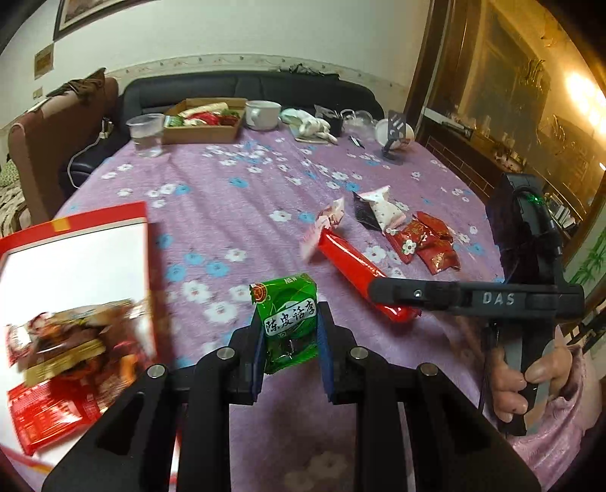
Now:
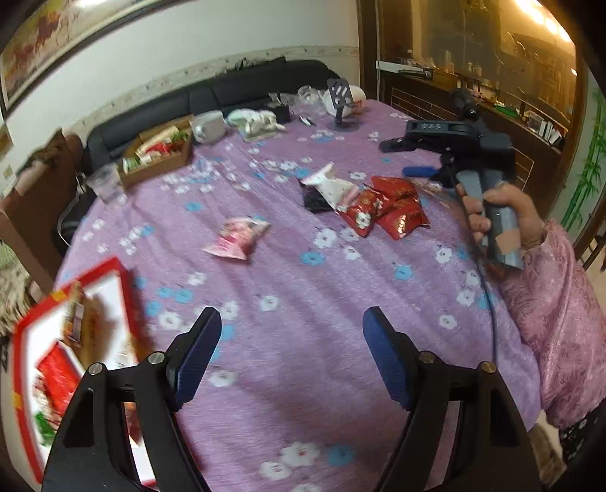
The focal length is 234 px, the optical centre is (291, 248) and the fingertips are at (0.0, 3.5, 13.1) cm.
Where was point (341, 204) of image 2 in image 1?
[390, 227]
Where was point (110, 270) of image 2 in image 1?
[135, 217]
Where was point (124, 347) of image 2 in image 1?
[139, 307]
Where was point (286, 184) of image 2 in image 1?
[336, 191]
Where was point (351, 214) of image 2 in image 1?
[399, 238]
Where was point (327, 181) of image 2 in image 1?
[383, 202]
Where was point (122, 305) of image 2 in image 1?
[145, 259]
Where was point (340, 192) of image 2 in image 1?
[390, 215]
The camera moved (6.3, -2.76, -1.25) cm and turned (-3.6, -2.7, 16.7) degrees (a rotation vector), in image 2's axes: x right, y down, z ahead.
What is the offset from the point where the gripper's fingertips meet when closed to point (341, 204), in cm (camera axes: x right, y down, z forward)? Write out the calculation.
In image 1: (390, 227)
Lens distortion: too large to triangulate
Depth ≈ 29.4 cm
Right of the camera ≈ 6.4 cm
Down from the camera ≈ -5.7 cm
Offset = (right, down, depth) - fingertips = (6.4, -5.7, 29.4) - (0.0, 3.5, 13.1) = (6.4, -9.2, 16.3) cm
Between the fingers? no
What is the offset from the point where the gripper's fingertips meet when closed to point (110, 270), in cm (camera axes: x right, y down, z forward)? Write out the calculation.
In image 1: (135, 217)
Lens distortion: too large to triangulate
Depth ≈ 24.1 cm
Right of the camera ≈ -24.0 cm
Down from the camera ≈ 2.9 cm
Offset = (right, down, depth) - fingertips = (-24.0, 2.9, 24.1) - (0.0, 3.5, 13.1) = (-24.0, -0.6, 11.0) cm
Between the fingers? no
